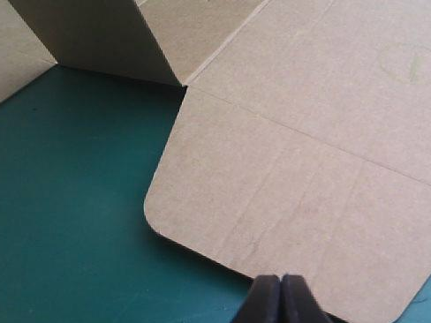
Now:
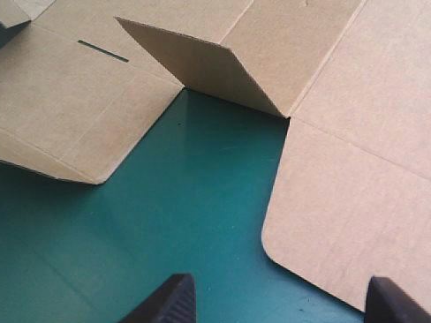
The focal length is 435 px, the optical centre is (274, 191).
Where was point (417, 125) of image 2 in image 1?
[331, 102]
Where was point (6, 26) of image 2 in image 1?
out of view
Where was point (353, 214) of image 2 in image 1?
[265, 183]
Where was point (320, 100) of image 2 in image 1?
[223, 73]
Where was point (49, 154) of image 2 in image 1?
out of view
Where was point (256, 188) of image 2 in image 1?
[140, 159]
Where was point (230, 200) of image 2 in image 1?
[103, 172]
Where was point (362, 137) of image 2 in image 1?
[272, 109]
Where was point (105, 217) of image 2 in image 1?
out of view
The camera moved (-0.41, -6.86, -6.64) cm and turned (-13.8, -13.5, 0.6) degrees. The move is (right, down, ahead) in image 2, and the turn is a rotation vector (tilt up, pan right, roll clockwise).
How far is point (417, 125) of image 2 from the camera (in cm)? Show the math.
In image 1: (331, 102)
Lens distortion: small
With the camera's turn undone = (331, 102) rotated by (13.8, 13.5, -0.6) degrees = (450, -27)
Parallax in y = -27 - 125 = -152 px
Pixels from centre = -27 - 191 = -218 px
Depth = (focal length × move down - pixels from centre × move ahead) / parallax = (435 × (-6.86) - (-218) × (-6.64)) / (-152) = (-2984.1 - 1447.52) / (-152) = -4431.62 / (-152) = 29.2 cm
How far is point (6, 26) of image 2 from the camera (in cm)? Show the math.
In image 1: out of view, so can't triangulate
Estimated depth ≈ 37.1 cm
